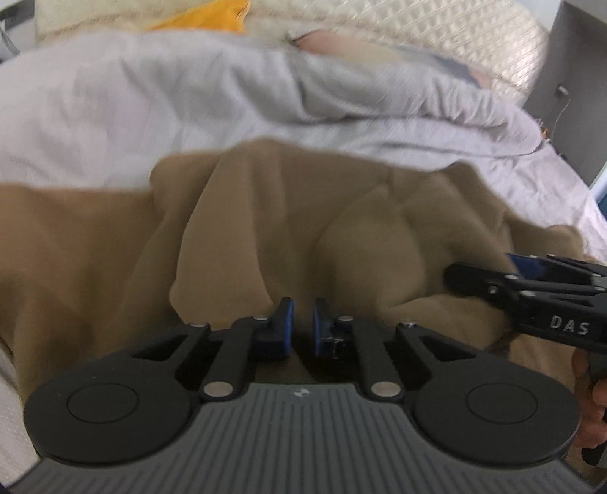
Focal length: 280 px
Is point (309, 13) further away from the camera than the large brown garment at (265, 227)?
Yes.
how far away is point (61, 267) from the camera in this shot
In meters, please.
0.162 m.
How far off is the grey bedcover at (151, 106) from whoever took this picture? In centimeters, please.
31.9 cm.
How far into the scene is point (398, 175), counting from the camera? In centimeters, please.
29.0 cm.
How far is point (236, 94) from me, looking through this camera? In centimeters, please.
35.1 cm.
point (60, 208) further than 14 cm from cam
Yes.
